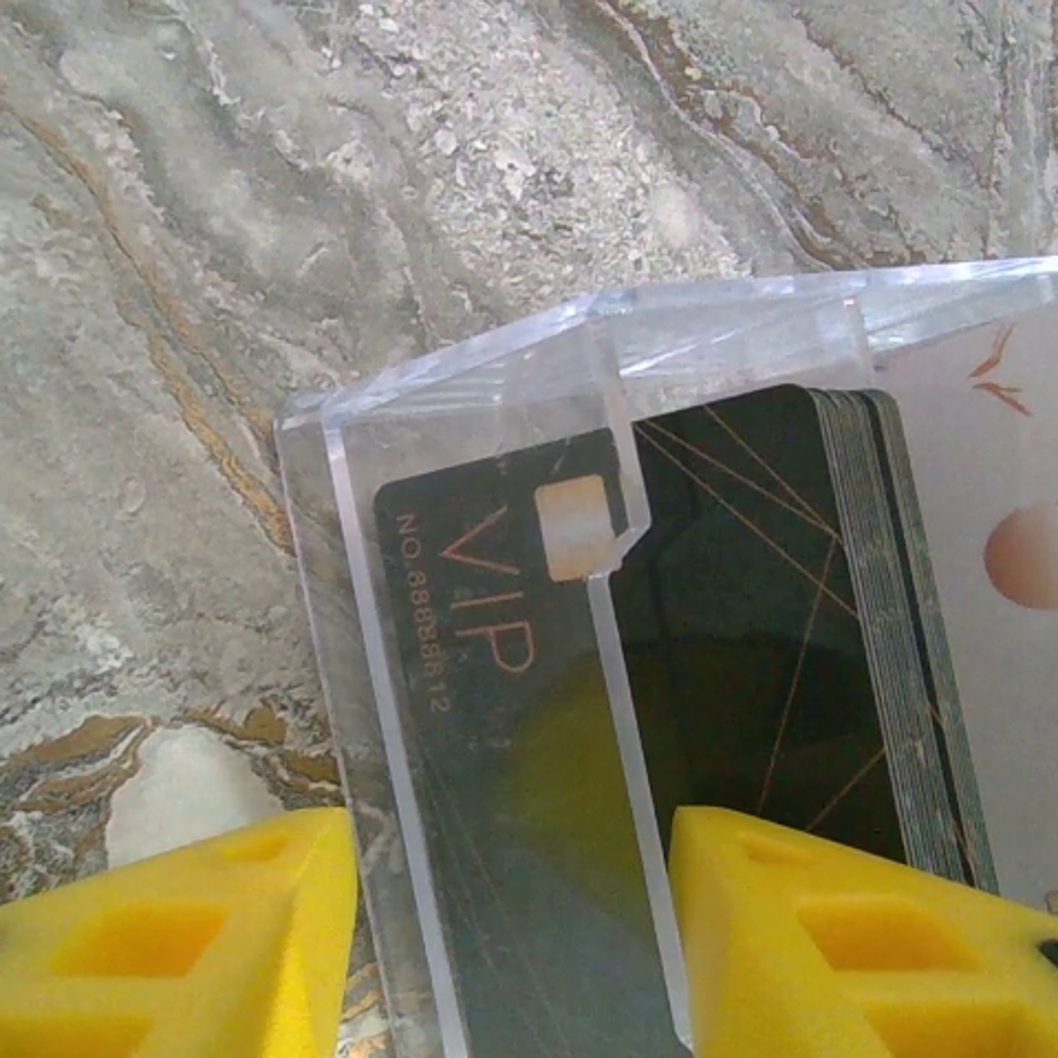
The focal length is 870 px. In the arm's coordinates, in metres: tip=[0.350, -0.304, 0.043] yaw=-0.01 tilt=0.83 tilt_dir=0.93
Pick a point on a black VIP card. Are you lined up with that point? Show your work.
Black VIP card: at (735, 596)
Where the gripper would land, going straight down: (510, 855)
Gap right in the picture ≈ 0.009 m
Gap up in the picture ≈ 0.026 m
Picture right, in the arm's axes = (cos(yaw), sin(yaw)) = (cos(-0.01), sin(-0.01)) = (1.000, -0.010)
Picture up, in the arm's axes = (-sin(yaw), cos(yaw)) = (0.010, 1.000)
Move = gap right · picture right + gap up · picture up = 0.009 · (1.000, -0.010) + 0.026 · (0.010, 1.000) = (0.009, 0.026) m
Target = tip + move = (0.350, -0.304) + (0.009, 0.026) = (0.359, -0.278) m
Distance to move = √(0.009² + 0.026²) = 0.028 m
Lined up (within 0.02 m)? 0.028 ≥ 0.02, so no
